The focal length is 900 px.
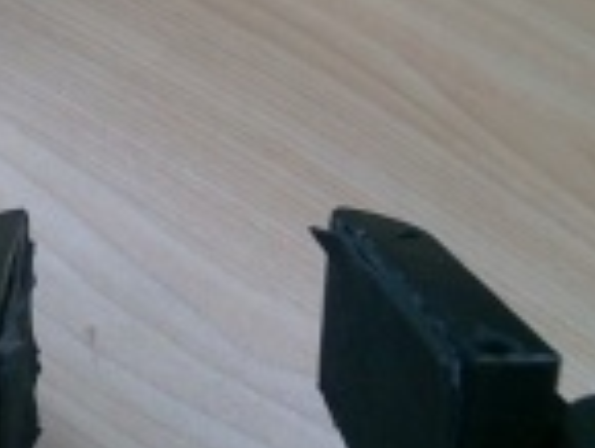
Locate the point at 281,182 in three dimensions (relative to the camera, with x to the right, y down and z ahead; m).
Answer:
(-0.006, -0.012, 0.254)

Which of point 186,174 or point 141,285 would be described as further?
point 186,174

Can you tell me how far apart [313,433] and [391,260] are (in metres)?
0.132

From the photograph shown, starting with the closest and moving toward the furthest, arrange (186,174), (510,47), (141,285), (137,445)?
(137,445)
(141,285)
(186,174)
(510,47)

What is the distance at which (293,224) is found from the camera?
0.247 m

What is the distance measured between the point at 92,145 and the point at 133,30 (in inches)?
1.85

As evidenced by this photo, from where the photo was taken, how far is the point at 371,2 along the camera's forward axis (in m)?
0.300

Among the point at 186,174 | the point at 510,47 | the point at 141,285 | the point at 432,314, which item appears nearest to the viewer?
the point at 432,314

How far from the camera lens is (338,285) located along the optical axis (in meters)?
0.100

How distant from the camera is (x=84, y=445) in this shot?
20.1 centimetres

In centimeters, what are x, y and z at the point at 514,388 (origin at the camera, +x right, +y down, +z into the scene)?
(1.6, 1.3, 7.5)

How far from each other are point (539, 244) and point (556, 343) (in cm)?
2.9

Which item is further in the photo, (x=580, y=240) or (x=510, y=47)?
(x=510, y=47)

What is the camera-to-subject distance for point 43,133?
0.246 meters

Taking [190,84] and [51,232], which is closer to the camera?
[51,232]

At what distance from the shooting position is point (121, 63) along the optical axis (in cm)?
26.6

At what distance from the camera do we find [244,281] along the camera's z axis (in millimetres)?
234

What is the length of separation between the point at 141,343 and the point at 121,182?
0.160 feet

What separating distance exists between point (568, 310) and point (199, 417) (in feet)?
0.333

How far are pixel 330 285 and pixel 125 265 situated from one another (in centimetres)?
13.6

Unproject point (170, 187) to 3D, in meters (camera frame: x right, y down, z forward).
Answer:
(-0.035, -0.010, 0.245)

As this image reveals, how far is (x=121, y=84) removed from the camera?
26.2cm

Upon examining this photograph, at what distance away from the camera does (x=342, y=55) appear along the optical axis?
0.932 ft
